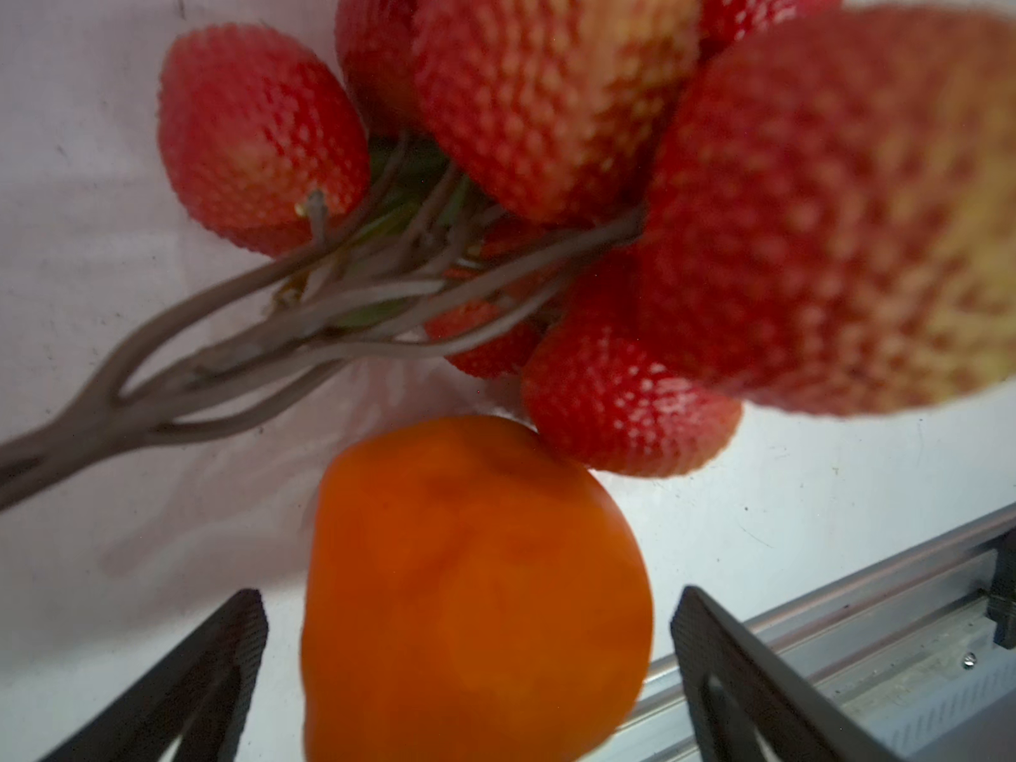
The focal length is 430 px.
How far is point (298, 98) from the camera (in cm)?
7.1
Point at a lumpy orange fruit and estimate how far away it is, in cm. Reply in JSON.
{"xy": [476, 595], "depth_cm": 6.9}
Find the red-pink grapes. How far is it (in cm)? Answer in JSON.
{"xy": [574, 131], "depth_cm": 5.0}
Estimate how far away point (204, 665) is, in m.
0.073
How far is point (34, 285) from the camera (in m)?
0.092
